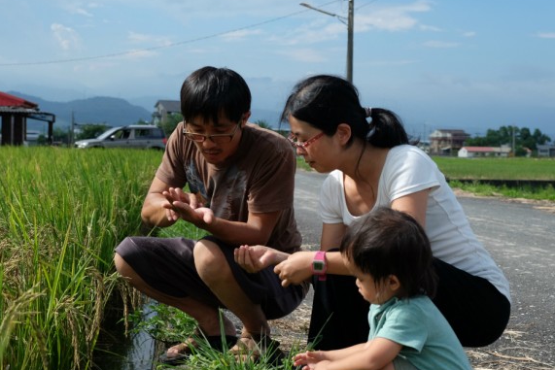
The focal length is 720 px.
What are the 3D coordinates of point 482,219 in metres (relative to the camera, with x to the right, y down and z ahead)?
(2.49, 0.42, 8.86)

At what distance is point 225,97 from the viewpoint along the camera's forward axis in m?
2.50

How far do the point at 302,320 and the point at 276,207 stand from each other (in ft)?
2.96

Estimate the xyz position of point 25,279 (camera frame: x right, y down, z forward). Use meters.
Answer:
(-0.78, 0.29, 2.21)

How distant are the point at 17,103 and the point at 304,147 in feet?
88.8

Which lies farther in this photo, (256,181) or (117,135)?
(117,135)

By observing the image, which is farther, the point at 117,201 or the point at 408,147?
the point at 117,201

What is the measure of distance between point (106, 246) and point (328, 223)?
1473 millimetres

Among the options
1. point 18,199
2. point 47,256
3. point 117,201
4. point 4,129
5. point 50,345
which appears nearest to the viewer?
point 50,345

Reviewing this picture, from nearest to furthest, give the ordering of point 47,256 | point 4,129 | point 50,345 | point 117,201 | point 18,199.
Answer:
point 50,345
point 47,256
point 18,199
point 117,201
point 4,129

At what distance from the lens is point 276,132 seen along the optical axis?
2927mm

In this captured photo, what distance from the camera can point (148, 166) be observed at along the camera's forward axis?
9.67 metres

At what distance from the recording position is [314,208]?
9.56 meters

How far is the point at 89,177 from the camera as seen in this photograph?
4.91 metres

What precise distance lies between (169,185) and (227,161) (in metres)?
0.35

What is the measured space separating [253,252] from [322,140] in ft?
1.41

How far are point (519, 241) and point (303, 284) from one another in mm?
4649

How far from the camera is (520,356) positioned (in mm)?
2896

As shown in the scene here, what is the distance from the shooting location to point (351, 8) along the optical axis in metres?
20.7

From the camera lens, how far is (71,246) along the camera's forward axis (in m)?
2.92

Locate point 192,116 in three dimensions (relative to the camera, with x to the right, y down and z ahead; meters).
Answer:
(-0.30, -0.24, 2.54)

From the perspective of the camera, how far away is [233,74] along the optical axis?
102 inches

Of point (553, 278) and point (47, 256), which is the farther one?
point (553, 278)
